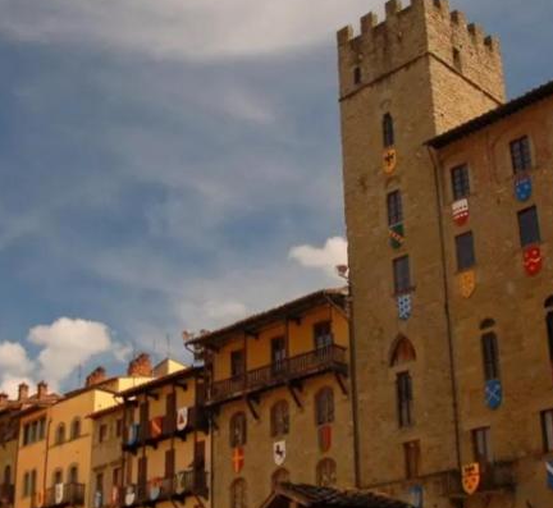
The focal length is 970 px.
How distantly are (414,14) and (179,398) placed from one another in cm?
2176

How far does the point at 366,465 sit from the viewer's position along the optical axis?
38.3 meters

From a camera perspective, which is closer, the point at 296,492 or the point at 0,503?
the point at 296,492

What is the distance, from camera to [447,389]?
119 feet

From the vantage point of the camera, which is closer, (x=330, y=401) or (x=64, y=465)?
(x=330, y=401)

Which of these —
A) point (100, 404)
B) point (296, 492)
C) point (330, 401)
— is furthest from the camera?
point (100, 404)

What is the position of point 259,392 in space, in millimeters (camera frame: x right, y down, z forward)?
(-777, 6202, 43317)

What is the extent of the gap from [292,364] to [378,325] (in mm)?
4469

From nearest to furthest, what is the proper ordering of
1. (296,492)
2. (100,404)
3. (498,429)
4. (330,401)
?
(296,492) → (498,429) → (330,401) → (100,404)

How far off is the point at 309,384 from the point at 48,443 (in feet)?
71.6

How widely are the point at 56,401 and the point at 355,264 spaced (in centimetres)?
2414

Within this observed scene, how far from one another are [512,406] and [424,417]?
3.97m

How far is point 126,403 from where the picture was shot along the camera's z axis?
51.8 m

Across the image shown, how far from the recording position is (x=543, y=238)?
35277mm

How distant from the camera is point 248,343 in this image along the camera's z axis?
45.5 meters

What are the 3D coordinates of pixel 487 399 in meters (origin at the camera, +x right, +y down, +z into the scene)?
(7.66, 5.31, 34.92)

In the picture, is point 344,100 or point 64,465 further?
point 64,465

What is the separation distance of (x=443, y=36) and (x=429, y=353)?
15.0 meters

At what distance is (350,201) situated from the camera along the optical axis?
1701 inches

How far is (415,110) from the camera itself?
41.8 m

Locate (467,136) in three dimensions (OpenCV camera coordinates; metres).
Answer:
(7.70, -4.73, 39.12)

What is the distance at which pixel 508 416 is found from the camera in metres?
34.1

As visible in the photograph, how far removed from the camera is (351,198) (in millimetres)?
43221
